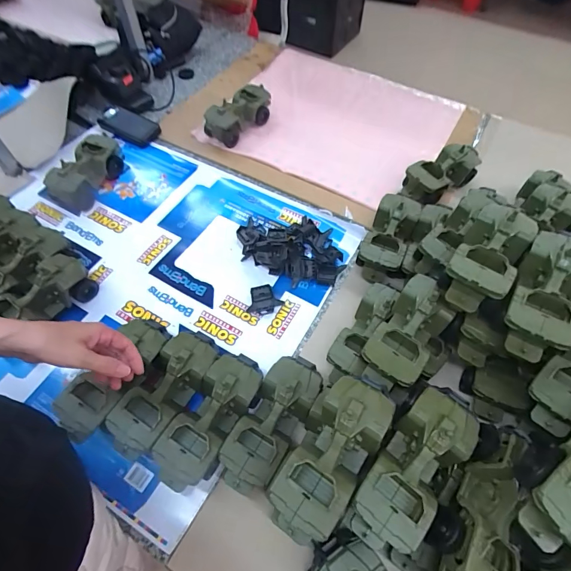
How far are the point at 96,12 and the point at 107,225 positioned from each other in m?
0.874

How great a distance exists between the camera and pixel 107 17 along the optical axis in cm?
112.2

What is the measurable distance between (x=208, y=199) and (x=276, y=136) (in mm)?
246

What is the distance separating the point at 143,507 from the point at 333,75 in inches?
42.09

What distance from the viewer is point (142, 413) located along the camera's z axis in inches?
20.93

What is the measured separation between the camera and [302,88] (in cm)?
101.1

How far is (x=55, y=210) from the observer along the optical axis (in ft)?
2.502

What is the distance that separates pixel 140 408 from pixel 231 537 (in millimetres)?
213

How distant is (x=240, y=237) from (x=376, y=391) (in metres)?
0.414

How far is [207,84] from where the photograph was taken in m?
1.015

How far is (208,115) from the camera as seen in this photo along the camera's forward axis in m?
0.838

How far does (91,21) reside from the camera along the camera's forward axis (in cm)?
115.9

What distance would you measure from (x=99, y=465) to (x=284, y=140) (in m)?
0.762

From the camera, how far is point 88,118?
941 millimetres

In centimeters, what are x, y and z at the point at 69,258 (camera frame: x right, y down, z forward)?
(-37.5, -4.7, 63.9)

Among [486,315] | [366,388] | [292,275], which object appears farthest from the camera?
[292,275]

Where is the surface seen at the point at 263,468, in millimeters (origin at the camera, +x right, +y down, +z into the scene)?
(-28, 236, 475)

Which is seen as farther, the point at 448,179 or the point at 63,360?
the point at 448,179

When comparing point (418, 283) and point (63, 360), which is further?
point (418, 283)

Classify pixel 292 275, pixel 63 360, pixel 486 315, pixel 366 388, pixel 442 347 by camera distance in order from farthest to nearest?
pixel 292 275, pixel 442 347, pixel 486 315, pixel 366 388, pixel 63 360

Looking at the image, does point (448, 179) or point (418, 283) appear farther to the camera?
point (448, 179)

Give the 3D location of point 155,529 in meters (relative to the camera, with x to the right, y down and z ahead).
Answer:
(-0.172, 0.323, 0.488)

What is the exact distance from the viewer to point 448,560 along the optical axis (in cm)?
39.6
